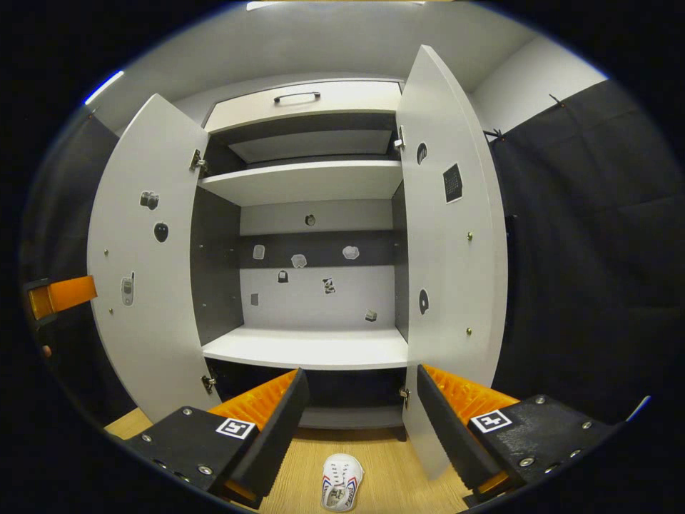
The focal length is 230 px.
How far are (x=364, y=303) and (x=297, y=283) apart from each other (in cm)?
21.9

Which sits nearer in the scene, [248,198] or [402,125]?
[402,125]

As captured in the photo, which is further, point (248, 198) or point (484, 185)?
point (248, 198)

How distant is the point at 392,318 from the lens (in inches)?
26.77

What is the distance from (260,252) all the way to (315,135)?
440 mm

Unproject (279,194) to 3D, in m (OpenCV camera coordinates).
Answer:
(-0.184, -0.205, 0.617)

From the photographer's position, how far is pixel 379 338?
0.564m

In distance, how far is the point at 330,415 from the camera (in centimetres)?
44.2

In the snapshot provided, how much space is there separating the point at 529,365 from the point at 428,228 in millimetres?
1030

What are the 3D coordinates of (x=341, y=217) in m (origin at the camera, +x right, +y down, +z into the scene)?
(-0.004, -0.140, 0.698)

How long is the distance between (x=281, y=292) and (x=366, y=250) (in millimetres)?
304

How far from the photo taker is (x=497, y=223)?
0.500ft

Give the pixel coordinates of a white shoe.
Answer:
(340, 482)

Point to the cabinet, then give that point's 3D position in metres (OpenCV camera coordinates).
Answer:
[315, 214], at (-0.085, -0.152, 0.700)

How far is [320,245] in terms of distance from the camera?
2.281ft

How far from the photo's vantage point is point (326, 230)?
697 mm

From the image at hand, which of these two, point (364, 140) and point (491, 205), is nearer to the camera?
point (491, 205)

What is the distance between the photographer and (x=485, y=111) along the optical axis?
103.8 cm

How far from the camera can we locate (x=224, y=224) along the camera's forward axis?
0.602 meters

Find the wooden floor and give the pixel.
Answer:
(390, 471)
